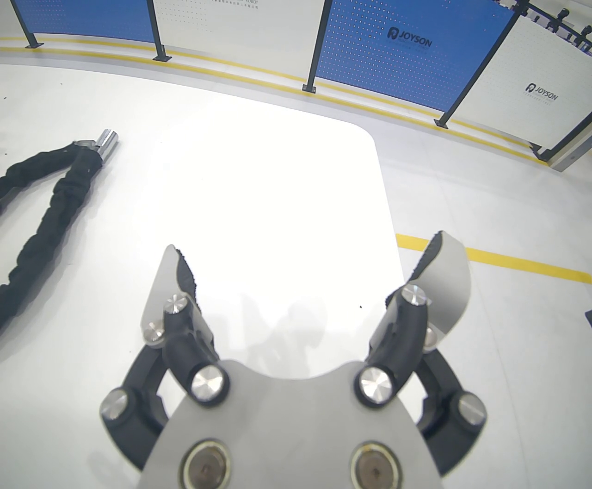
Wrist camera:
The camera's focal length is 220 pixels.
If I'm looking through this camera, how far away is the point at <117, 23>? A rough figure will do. 74in
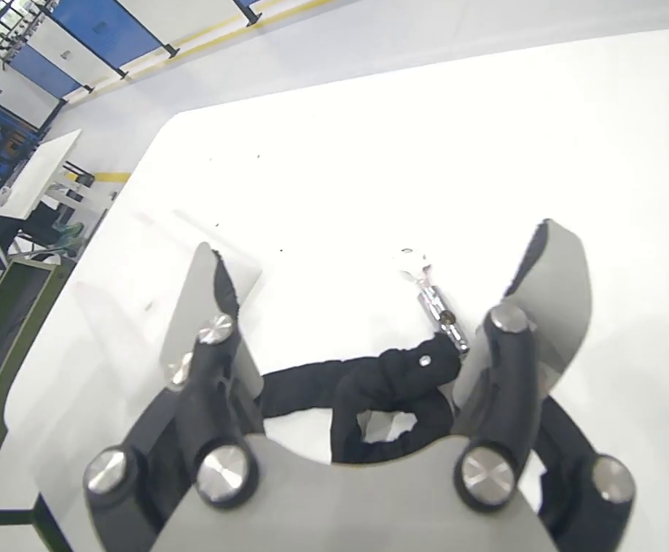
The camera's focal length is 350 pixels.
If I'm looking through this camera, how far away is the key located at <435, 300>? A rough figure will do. 10in
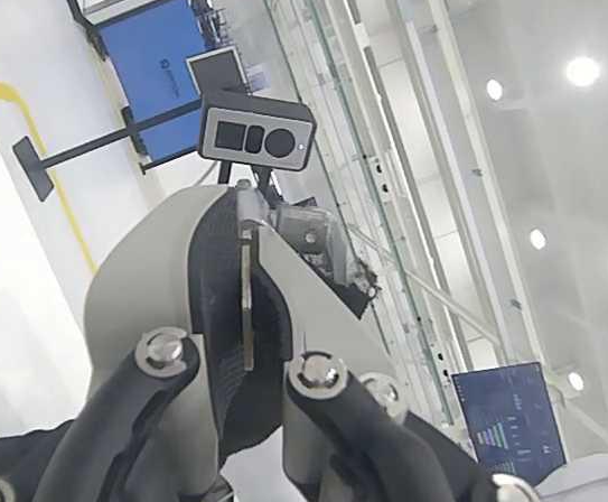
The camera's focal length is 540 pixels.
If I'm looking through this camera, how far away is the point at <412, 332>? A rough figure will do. 222in
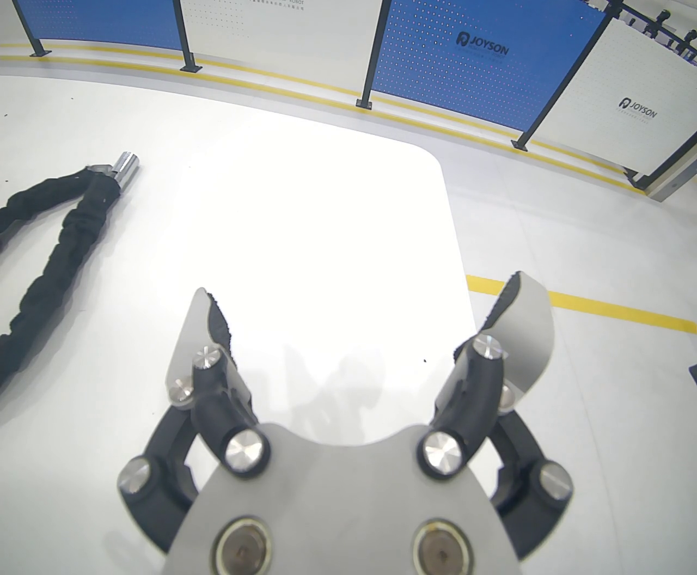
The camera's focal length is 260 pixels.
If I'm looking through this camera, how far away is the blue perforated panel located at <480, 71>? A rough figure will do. 71in
